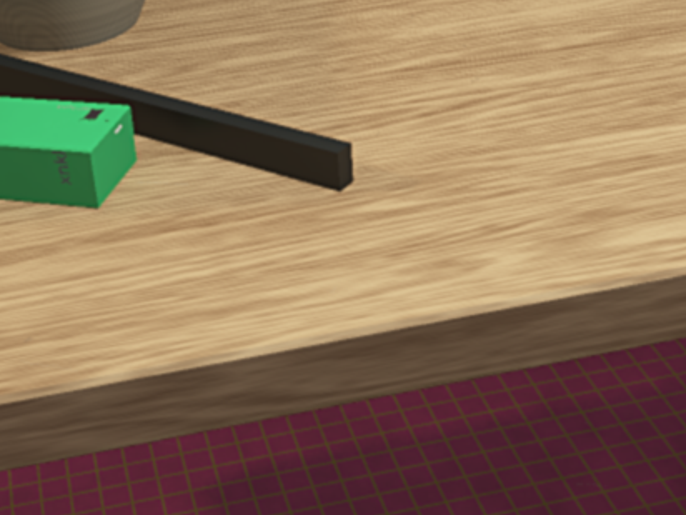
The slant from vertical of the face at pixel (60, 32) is 26°.
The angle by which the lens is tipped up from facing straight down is 58°.
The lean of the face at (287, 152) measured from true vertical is 0°.
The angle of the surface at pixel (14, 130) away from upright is 90°.
